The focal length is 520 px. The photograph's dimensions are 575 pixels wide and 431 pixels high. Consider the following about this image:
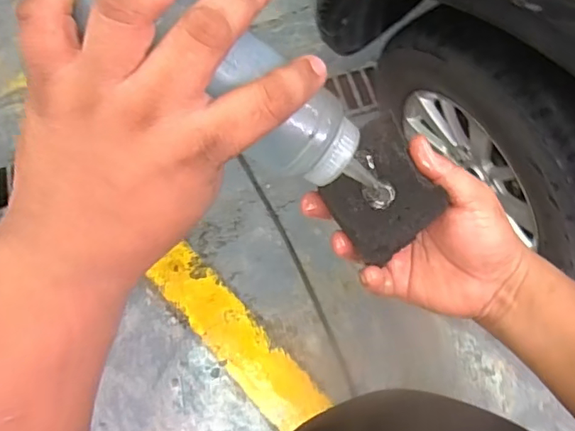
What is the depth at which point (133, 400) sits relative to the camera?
1.447m

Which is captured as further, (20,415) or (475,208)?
(475,208)

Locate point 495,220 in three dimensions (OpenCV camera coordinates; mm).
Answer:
(146, 3, 344)

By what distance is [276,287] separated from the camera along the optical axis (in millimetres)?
1517

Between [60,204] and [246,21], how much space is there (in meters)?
0.121

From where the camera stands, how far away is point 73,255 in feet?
0.881

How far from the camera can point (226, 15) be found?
0.247 metres

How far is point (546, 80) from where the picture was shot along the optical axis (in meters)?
0.827

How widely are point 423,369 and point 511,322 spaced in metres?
1.005

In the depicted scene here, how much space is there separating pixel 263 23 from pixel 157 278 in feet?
3.016

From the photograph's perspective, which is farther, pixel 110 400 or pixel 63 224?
pixel 110 400

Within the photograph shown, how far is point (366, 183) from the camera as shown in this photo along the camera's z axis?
0.339m

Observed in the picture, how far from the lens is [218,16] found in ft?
0.802

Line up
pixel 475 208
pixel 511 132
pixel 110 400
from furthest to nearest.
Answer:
1. pixel 110 400
2. pixel 511 132
3. pixel 475 208

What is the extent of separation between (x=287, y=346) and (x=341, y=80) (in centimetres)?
87.3

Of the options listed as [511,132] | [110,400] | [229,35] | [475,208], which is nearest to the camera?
[229,35]

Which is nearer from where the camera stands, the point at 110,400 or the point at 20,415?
the point at 20,415

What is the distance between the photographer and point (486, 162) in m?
1.073

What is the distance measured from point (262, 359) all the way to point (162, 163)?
1.282m

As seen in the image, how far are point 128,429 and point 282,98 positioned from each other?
53.68 inches

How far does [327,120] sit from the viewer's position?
30.0 cm

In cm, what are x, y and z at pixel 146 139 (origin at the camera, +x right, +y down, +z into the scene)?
(-6.1, -3.4, 25.3)

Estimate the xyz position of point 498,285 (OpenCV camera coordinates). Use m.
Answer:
(0.155, 0.051, 0.357)
